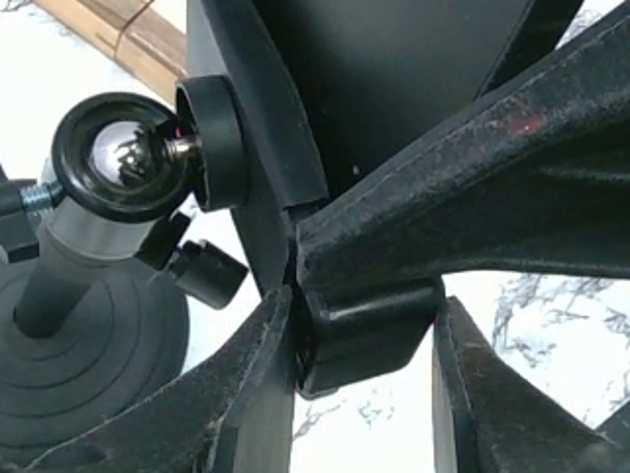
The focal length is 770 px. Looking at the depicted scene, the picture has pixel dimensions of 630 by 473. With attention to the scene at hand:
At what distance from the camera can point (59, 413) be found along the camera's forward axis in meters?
0.28

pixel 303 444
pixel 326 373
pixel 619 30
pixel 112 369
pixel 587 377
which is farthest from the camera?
pixel 587 377

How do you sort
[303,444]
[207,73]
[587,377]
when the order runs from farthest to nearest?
[587,377]
[303,444]
[207,73]

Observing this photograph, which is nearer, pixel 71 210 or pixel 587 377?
pixel 71 210

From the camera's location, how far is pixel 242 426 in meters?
0.09

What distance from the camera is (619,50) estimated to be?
3.30 inches

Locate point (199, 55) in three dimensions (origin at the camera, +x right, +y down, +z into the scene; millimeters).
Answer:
(-24, -38, 163)

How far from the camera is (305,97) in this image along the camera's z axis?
14.4 cm

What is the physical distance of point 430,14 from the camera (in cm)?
10.2

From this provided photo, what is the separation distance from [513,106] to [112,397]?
0.23 meters

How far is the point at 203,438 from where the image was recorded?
83mm

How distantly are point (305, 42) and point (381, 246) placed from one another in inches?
2.00

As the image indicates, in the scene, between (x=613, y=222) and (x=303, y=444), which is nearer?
(x=613, y=222)

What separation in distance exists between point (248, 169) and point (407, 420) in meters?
0.23

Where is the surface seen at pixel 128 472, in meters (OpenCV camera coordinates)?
(-0.016, 0.021, 0.071)

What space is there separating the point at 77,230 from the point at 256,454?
0.07 meters

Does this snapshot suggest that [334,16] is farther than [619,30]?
Yes

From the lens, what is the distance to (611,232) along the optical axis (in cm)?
11.7

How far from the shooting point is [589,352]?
39.6 cm

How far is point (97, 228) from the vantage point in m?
0.14

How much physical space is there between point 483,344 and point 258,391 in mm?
36

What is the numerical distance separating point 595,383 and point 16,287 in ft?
0.92

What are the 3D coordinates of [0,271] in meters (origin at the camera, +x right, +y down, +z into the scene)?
(-0.115, 0.013, 0.297)
